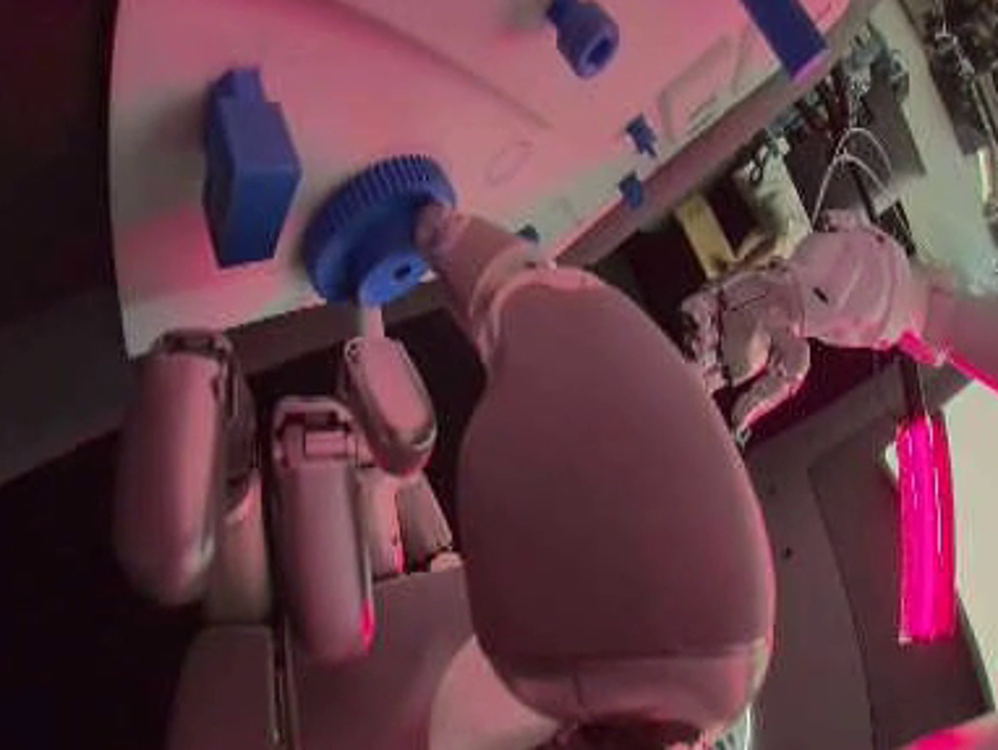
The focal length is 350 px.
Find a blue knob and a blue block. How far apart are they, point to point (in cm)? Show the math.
Blue knob: pixel (589, 37), depth ≈ 6.3 cm
Blue block: pixel (252, 168), depth ≈ 5.0 cm
Difference in the image plane ≈ 7.1 cm
Depth difference = 6.3 - 5.0 = 1.3 cm
Straight-line distance = √(difference in the image plane² + depth difference²) = √(7.1² + 1.3²) = 7.2 cm
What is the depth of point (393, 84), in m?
0.081
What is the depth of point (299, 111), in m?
0.071
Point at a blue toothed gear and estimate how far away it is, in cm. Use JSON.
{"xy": [361, 244], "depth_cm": 11.5}
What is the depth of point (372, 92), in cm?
7.9
